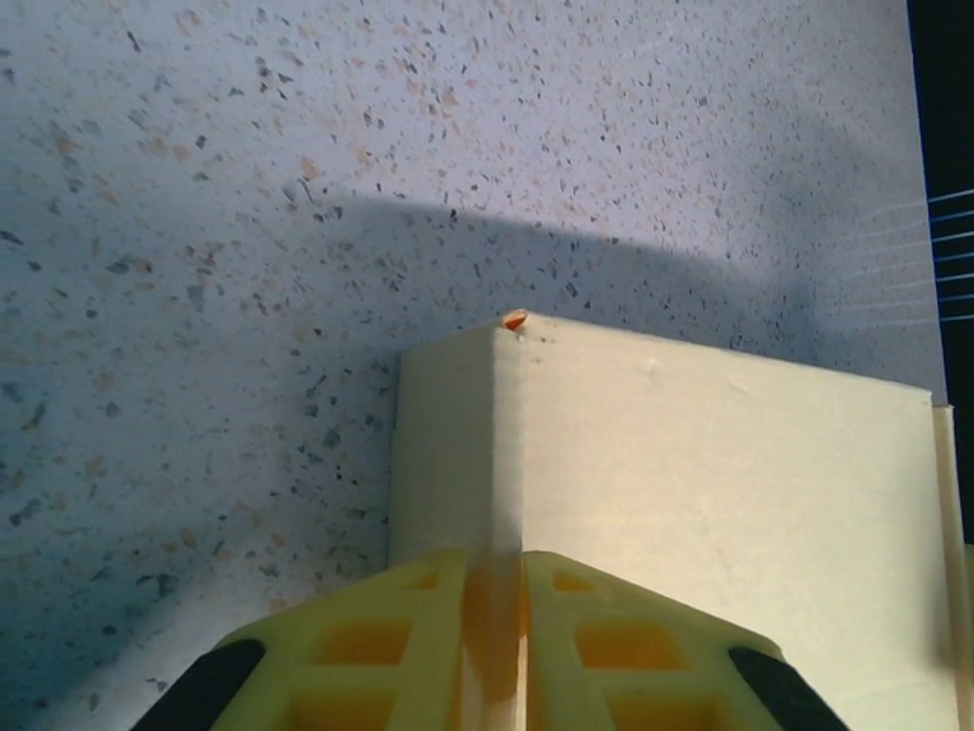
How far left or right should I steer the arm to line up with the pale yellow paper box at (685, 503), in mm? right by 39
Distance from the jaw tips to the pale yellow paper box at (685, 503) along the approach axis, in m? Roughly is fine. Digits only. 0.03
